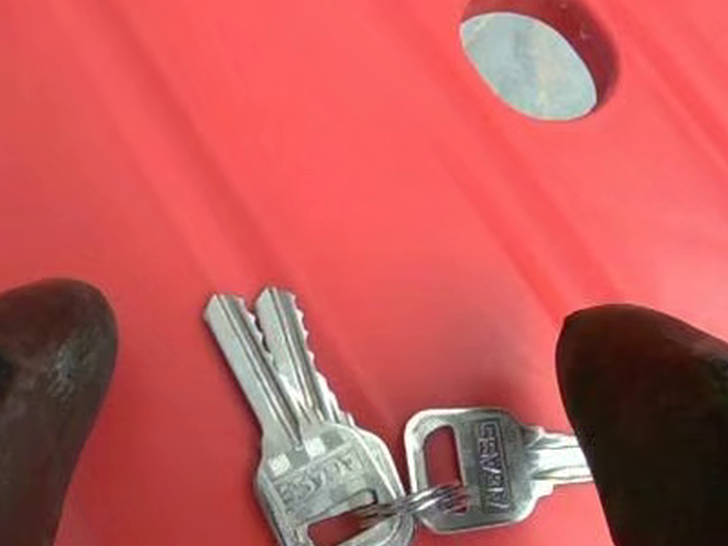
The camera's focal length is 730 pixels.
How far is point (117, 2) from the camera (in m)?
0.131
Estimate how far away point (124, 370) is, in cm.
11.0
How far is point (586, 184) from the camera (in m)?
0.127
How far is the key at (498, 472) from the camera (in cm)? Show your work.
Physical size ~ 1.7 cm
Edges: (492, 407), (504, 525)
Size in pixels = sqrt((504 - 492)**2 + (525 - 407)**2) = 119 px
Depth = focal length * physical size / size in pixels = 730 * 1.7 / 119 = 10.4 cm
